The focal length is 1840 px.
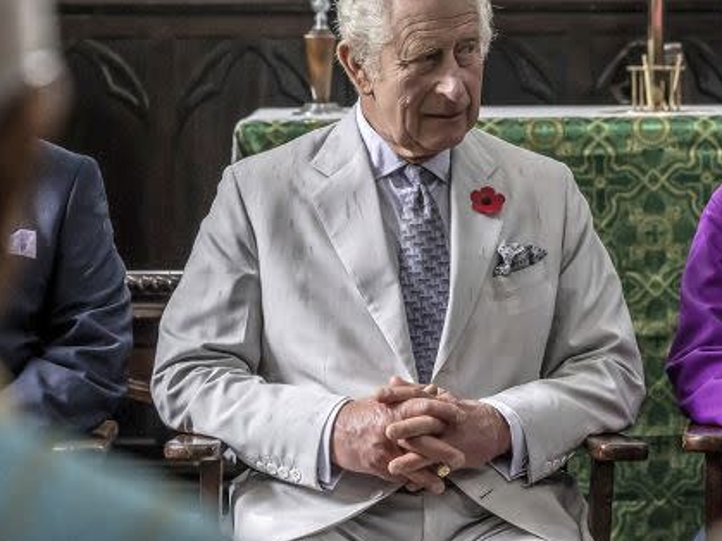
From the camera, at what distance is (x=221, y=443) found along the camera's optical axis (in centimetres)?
369

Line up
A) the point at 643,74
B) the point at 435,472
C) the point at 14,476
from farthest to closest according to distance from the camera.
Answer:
the point at 643,74
the point at 435,472
the point at 14,476

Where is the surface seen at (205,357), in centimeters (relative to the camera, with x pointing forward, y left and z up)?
(383, 32, -18)

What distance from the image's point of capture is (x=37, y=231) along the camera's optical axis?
4132 millimetres

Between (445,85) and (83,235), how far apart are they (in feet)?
2.92

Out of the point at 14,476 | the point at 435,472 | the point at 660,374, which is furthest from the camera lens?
the point at 660,374

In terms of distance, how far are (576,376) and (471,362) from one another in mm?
217

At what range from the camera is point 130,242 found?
7.25 metres

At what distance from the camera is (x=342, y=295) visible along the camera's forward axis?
12.6 ft

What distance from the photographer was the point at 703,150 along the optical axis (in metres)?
4.67

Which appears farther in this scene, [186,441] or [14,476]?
[186,441]

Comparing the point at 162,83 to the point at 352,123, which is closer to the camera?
the point at 352,123

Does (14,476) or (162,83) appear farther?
(162,83)

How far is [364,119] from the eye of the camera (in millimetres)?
4091

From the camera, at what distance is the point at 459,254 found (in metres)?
3.87

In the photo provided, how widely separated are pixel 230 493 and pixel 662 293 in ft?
4.34

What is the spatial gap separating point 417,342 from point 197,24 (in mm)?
3689

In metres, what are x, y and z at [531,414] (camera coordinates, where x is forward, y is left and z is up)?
(3.64, -0.34, -0.28)

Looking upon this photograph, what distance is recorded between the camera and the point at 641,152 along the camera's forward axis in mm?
4648

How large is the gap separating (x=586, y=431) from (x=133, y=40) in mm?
4029

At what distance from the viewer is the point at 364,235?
3.88 meters

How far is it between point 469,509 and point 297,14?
156 inches

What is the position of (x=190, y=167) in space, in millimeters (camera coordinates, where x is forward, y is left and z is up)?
(7282, 674, 405)
